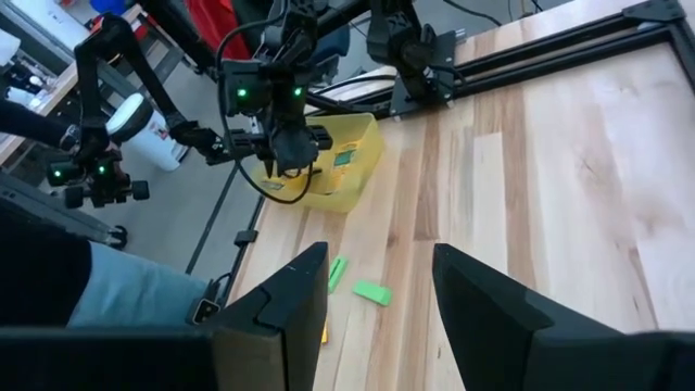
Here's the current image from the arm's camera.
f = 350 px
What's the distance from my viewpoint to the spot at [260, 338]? 0.055 m.
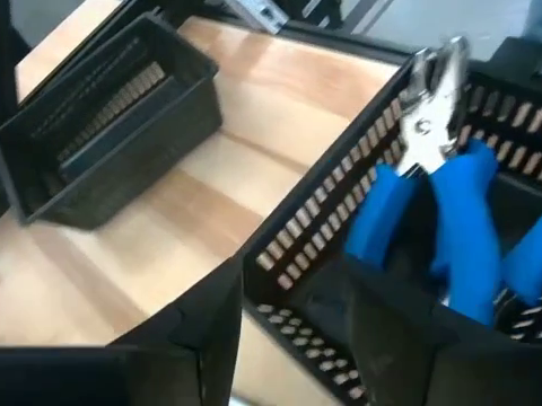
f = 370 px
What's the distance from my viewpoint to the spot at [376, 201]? 0.171 m.
